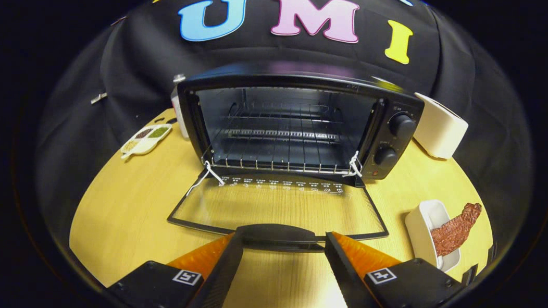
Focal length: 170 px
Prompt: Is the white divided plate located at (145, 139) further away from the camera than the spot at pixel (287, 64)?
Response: yes

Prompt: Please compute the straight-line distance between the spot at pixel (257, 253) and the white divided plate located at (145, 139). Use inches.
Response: roughly 18.2 inches

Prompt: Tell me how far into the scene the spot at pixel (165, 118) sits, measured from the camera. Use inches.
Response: The camera is 21.4 inches from the spot at pixel (165, 118).

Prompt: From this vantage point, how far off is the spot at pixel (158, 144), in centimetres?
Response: Its depth is about 39.3 centimetres.

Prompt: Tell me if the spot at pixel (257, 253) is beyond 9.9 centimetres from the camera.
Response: yes

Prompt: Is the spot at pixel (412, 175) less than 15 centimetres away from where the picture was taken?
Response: no

